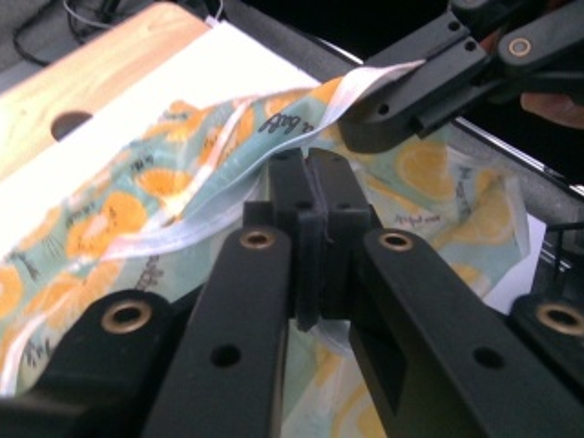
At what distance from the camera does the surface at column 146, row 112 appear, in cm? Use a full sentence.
From where the picture was taken, the surface at column 146, row 112 is about 42.2 cm away.
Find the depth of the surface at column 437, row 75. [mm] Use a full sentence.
Along the camera's viewing axis, the surface at column 437, row 75 is 116 mm out.
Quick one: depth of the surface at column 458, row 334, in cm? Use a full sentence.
The surface at column 458, row 334 sits 5.3 cm from the camera.
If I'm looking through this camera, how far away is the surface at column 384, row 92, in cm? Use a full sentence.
The distance from the camera to the surface at column 384, row 92 is 12.0 cm.
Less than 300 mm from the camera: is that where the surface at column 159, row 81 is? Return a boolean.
False
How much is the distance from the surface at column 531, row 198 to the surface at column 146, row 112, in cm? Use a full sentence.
The Euclidean distance from the surface at column 531, row 198 to the surface at column 146, row 112 measures 140.8 cm.
